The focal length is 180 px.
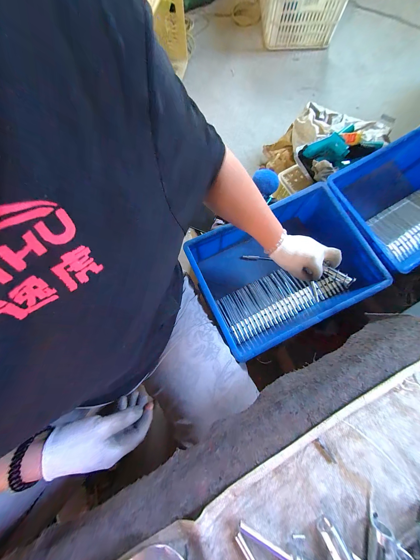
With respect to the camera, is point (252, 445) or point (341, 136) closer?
point (252, 445)

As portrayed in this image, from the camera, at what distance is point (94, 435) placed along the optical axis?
25.2 centimetres

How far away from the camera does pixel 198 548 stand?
178mm

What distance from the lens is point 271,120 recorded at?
1038 mm

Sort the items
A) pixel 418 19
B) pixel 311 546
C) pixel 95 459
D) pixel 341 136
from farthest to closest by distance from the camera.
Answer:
pixel 418 19 > pixel 341 136 > pixel 95 459 > pixel 311 546

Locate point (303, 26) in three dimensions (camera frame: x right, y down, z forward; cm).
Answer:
(53.9, -146.4, 105.1)

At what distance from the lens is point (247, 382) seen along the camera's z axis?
1.228ft

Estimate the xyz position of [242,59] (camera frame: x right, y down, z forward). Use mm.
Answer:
(195, -1307, 1081)

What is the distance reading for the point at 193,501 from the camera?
0.189 metres

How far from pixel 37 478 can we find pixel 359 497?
386 millimetres

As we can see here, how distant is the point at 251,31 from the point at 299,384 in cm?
192.8

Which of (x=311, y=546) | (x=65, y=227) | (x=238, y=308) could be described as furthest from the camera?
(x=238, y=308)

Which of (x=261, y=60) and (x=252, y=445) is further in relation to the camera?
(x=261, y=60)

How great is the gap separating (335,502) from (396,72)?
6.487 ft

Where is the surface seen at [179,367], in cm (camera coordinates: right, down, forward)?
(-5.7, 16.2, 33.8)

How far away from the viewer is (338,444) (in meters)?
0.202

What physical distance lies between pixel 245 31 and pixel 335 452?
196.6 cm

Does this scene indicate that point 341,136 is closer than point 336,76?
Yes

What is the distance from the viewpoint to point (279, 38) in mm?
1101

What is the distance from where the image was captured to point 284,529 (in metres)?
0.187

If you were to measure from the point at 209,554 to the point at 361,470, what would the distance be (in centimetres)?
17.6

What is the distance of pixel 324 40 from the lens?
1095 millimetres

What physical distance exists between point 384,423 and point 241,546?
197 mm
